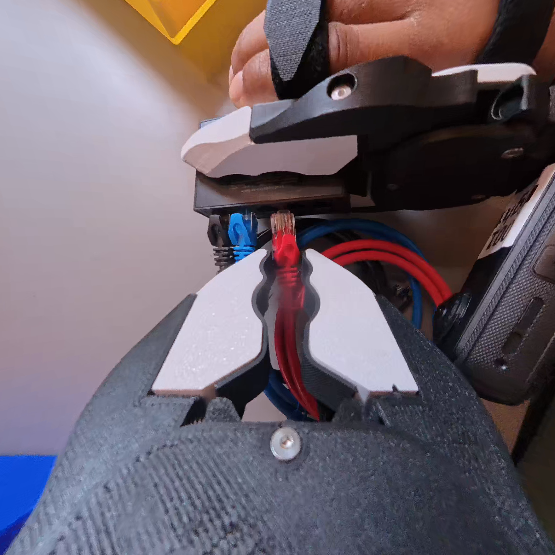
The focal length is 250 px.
How much distance separates the camera from the surface at x=380, y=390, in inches? 2.5 inches
How much distance separates the camera from the surface at x=334, y=141, in inches? 3.6 inches
How much distance separates the camera from the surface at x=423, y=436, in inches? 2.1 inches
